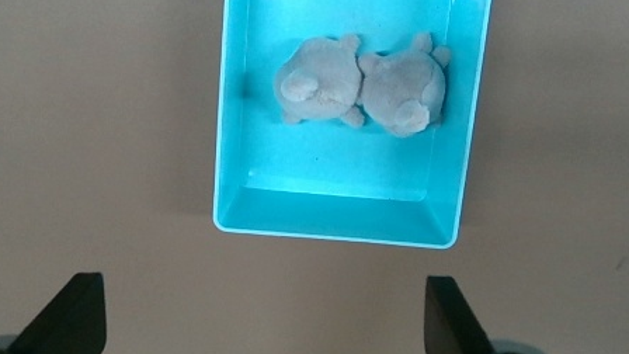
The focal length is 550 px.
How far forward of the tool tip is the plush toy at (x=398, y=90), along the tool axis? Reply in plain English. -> Close to 38.3 centimetres.
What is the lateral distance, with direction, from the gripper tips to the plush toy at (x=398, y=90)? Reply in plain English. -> Close to 10.8 centimetres right.
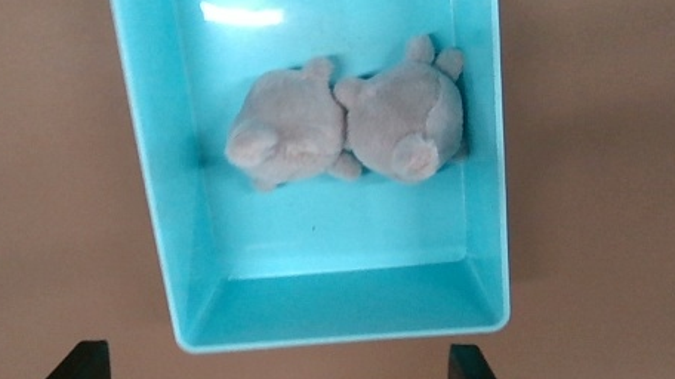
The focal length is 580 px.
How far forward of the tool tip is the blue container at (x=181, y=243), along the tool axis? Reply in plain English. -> Close to 27.2 centimetres.
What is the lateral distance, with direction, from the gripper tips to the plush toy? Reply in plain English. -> Close to 3.9 centimetres right.
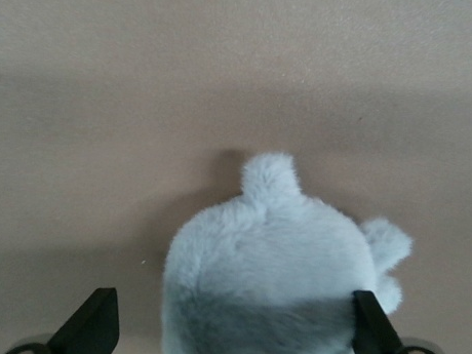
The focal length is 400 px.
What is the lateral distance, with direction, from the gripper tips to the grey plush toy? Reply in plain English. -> Close to 1.5 centimetres right.
